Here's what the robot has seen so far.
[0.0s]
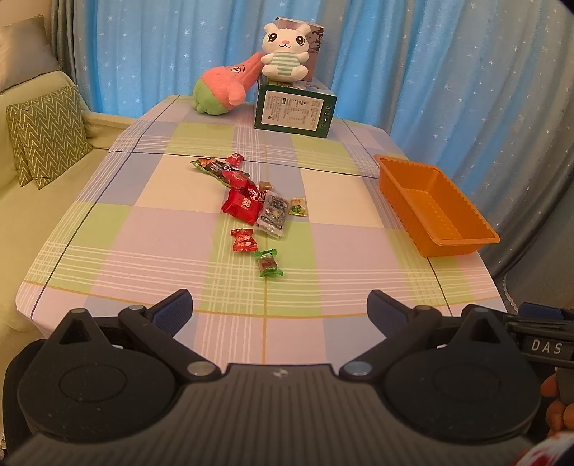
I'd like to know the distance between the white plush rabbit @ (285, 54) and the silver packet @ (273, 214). about 46.4 centimetres
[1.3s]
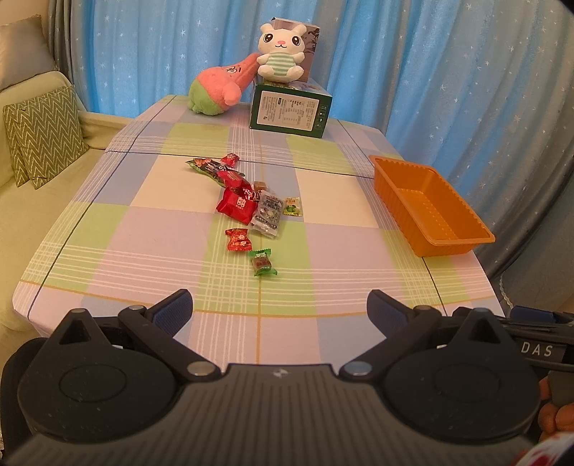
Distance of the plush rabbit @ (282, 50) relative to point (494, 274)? about 155.3 centimetres
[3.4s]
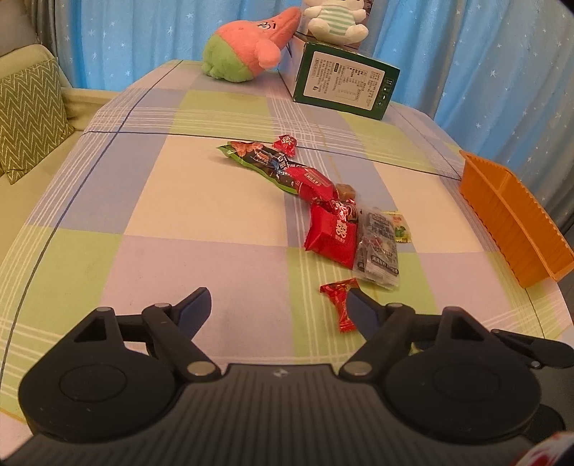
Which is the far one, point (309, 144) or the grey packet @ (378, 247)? point (309, 144)
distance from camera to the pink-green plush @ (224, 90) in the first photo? about 65.2 centimetres
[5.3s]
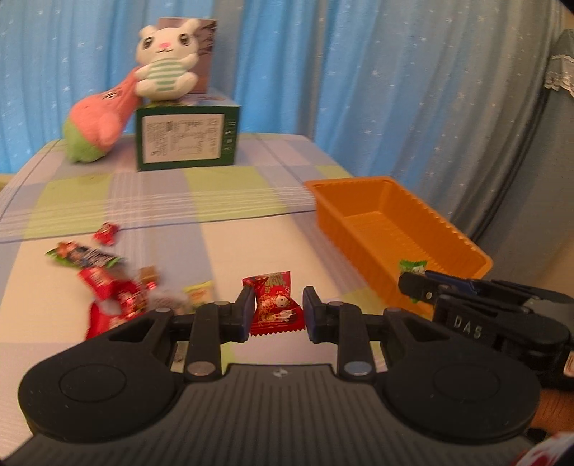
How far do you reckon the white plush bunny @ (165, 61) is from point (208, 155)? about 21.2 centimetres
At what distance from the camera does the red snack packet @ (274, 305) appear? about 13.9 centimetres
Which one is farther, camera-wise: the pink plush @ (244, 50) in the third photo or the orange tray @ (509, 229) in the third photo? the pink plush
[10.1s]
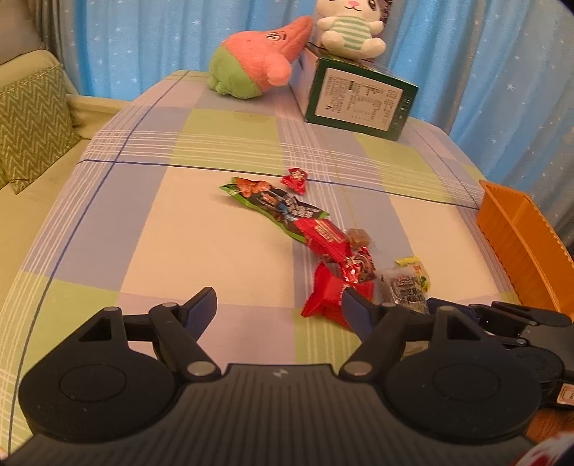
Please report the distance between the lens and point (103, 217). about 23.6 centimetres
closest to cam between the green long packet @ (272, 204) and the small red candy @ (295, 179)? the green long packet
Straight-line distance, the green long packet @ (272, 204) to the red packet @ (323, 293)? about 11.2 centimetres
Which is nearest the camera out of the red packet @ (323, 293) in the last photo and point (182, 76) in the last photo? the red packet @ (323, 293) in the last photo
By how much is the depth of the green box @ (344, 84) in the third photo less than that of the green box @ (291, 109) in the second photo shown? 19.8 centimetres
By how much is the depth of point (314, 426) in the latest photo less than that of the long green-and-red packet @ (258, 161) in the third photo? 25.2 centimetres
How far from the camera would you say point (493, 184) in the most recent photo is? about 35.3 centimetres
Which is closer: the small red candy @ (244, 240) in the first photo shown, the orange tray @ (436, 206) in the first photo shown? the small red candy
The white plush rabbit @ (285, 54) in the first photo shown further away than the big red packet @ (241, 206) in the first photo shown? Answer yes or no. yes
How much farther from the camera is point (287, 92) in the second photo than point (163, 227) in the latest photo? 38.3 centimetres
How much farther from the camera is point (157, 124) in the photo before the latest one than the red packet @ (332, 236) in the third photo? 21.2 centimetres
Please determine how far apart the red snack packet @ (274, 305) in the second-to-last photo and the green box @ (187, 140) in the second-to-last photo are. about 43.2 centimetres
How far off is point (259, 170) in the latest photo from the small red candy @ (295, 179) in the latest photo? about 5.0 centimetres
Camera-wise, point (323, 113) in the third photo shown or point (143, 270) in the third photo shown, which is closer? point (143, 270) in the third photo shown
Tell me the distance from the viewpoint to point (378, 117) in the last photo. about 45.9 centimetres
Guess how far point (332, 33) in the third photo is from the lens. about 40.4 centimetres
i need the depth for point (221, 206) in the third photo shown about 25.6 centimetres
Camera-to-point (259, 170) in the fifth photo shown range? about 33.4 centimetres
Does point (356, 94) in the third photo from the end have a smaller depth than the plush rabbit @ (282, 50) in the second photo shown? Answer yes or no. yes
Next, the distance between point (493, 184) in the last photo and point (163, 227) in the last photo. about 49.9 centimetres
